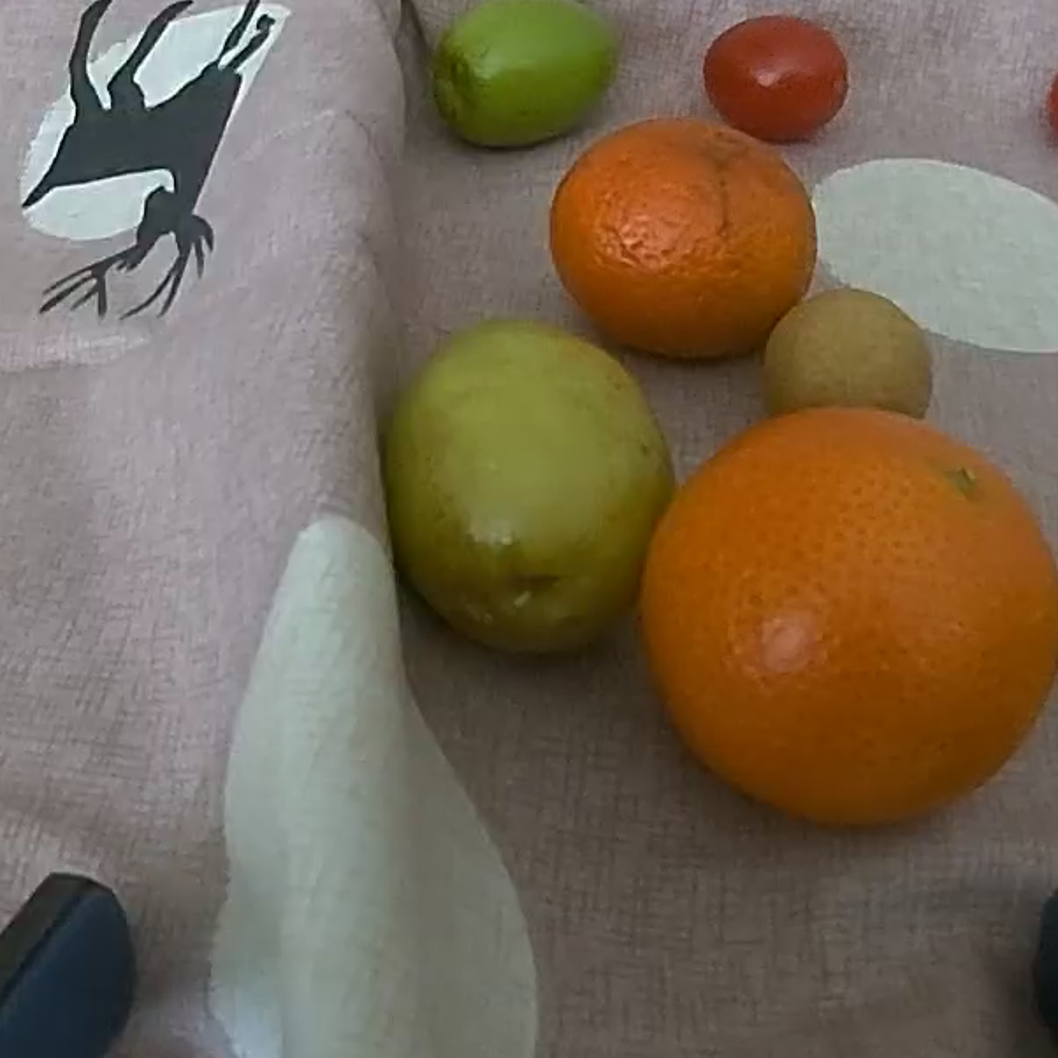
Question: Splitting the image with a vertical line between the smaller orange near (684,234) and the big orange near (853,615), is the big orange near (853,615) in the right or left part?
A) right B) left
Answer: A

Question: If a tracker's offset is estimated x minus true x (rightward positive), and it put the estimate on the big orange near (853,615) when the truth was the smaller orange near (684,234), is the offset positive or negative?
A) negative B) positive
Answer: B

Question: Sorting by position in the frame with the lowest in the image listed first, which of the smaller orange near (684,234) or the lime-green fruit near (526,65) comes first?
A) the lime-green fruit B) the smaller orange
Answer: B

Question: Rejecting the object shown lower in the frame, which of the green fruit near (526,514) or the lime-green fruit near (526,65) would be chosen?
A) the lime-green fruit B) the green fruit
Answer: A

